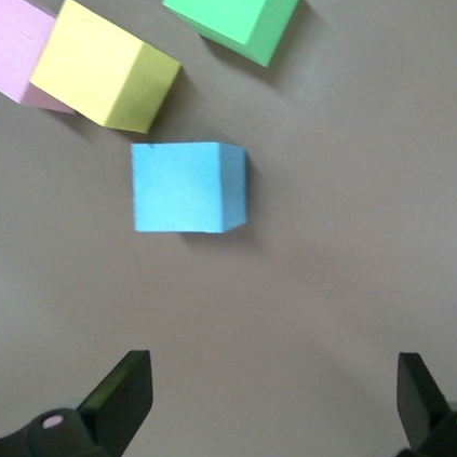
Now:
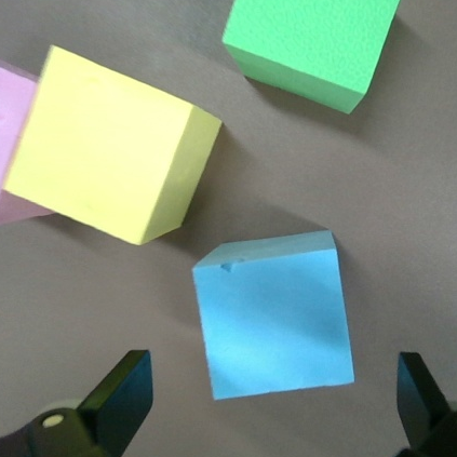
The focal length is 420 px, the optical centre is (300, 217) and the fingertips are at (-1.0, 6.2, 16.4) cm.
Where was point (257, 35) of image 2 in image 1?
[183, 2]
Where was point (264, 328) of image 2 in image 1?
[170, 188]
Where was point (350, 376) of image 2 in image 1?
[220, 227]
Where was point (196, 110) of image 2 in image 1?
[148, 47]
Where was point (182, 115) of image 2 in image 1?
[135, 47]
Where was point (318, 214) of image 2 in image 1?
[238, 136]
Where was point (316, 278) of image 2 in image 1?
[204, 158]
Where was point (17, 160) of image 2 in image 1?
[39, 65]
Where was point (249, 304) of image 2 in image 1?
[162, 171]
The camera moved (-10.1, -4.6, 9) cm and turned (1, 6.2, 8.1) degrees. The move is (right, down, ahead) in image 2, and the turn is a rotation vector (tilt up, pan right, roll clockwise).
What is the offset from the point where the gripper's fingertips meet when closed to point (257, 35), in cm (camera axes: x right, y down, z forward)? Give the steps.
Match in image 1: (183, 2)
Lens distortion: small
Corrected for the turn = (183, 2) rotated by (-1, -6.2, -8.1) degrees = (104, 25)
Parallax in x = 104 − 257 = -153 px
Pixels from centre = 104 − 300 = -196 px
Depth = (focal length × move right − pixels from centre × move ahead) ÷ parallax = (420 × (-10.1) − (-196) × 9) ÷ (-153) = (-4242 − (-1764)) ÷ (-153) = -2478 ÷ (-153) = 16.2 cm
Right of the camera = (x − centre x) × depth ÷ focal length = (257 − 300) × 16.2 ÷ 420 = -1.7 cm
Down from the camera = (y − centre y) × depth ÷ focal length = (35 − 217) × 16.2 ÷ 420 = -7.0 cm
Offset = (right, down, depth) − fingertips = (-1.7, -7.0, 16.2) − (-1.0, 6.2, 16.4) = (-0.7, -13.2, -0.2) cm
Between the fingers? no
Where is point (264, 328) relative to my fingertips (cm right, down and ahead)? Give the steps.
Match in image 1: (170, 188)
Lens distortion: small
Corrected for the turn = (170, 188) rotated by (-1, -6.2, -8.1) degrees = (116, 217)
Parallax in x = 116 − 264 = -148 px
Pixels from centre = 116 − 300 = -184 px
Depth = (focal length × move right − pixels from centre × move ahead) ÷ parallax = (420 × (-10.1) − (-184) × 9) ÷ (-148) = (-4242 − (-1656)) ÷ (-148) = -2586 ÷ (-148) = 17.5 cm
Right of the camera = (x − centre x) × depth ÷ focal length = (264 − 300) × 17.5 ÷ 420 = -1.5 cm
Down from the camera = (y − centre y) × depth ÷ focal length = (328 − 217) × 17.5 ÷ 420 = 4.6 cm
Offset = (right, down, depth) − fingertips = (-1.5, 4.6, 17.5) − (-1.0, 6.2, 16.4) = (-0.5, -1.6, 1.1) cm
Between the fingers? maybe
